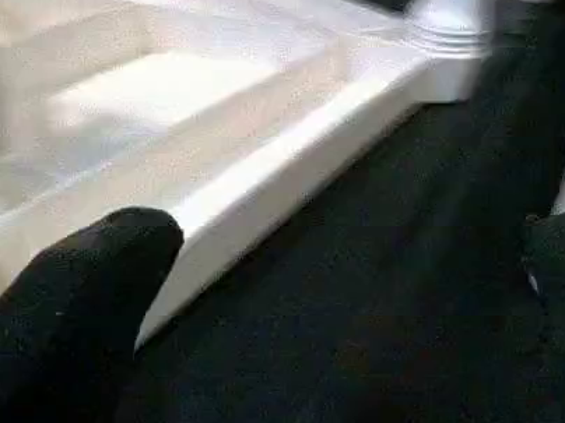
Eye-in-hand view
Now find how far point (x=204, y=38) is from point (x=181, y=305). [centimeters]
About 24.4 centimeters, straight-line.

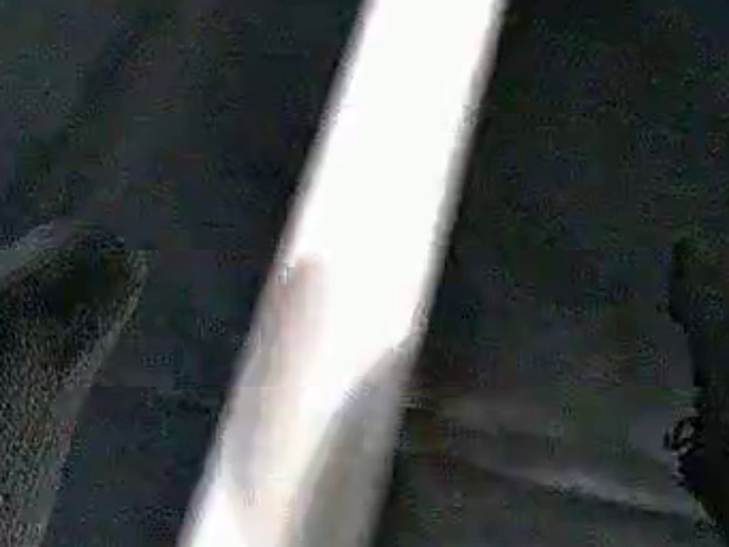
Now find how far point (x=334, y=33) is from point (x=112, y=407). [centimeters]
About 13.9 centimeters, straight-line.

